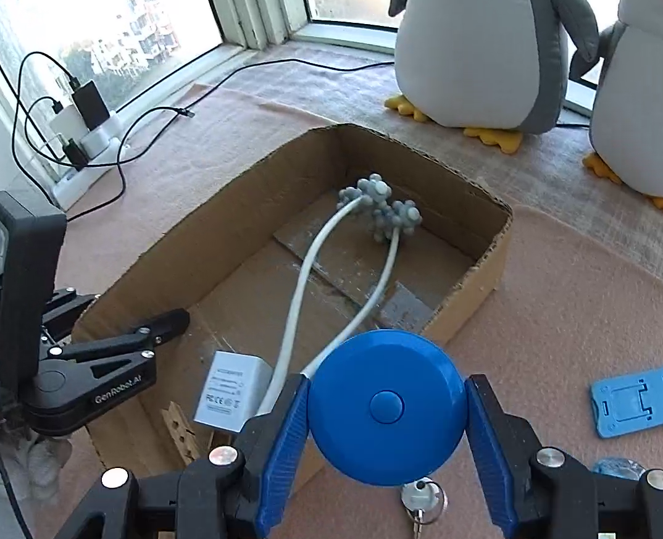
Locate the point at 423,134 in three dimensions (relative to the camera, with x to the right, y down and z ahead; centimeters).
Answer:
(8.7, -13.5, 35.4)

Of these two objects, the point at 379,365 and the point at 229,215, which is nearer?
the point at 379,365

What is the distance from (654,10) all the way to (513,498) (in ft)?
1.030

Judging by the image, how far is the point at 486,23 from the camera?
24.9 cm

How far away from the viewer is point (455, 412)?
10.0 centimetres

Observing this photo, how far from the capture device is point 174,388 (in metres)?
0.246

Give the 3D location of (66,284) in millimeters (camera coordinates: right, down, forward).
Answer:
(-297, 12, 351)

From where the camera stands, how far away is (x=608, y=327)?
0.202m

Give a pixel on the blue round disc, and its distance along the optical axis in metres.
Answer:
(384,405), 0.103 metres

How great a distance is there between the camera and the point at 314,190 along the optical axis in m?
0.310

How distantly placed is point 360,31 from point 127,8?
0.380m

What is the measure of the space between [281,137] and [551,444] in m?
0.372

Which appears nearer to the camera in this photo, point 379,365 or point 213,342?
point 379,365

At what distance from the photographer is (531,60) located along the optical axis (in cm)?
25.4

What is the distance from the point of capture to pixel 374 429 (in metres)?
0.102

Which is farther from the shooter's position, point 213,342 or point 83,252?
point 83,252

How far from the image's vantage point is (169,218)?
361 millimetres

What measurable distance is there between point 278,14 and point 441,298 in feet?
1.882

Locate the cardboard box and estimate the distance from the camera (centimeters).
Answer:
[482, 263], 17.7 centimeters
